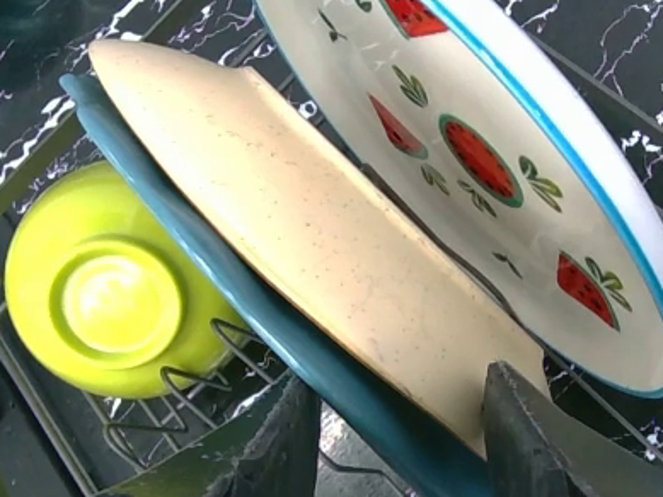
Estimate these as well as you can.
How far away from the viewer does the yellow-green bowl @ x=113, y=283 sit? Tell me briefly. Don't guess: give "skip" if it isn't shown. Depth: 267 mm.
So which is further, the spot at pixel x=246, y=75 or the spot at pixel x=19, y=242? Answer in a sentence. It would be the spot at pixel x=19, y=242.
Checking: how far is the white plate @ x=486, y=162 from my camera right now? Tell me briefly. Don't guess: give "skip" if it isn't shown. Depth: 221 mm.
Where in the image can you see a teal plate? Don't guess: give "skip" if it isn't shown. x=404, y=460
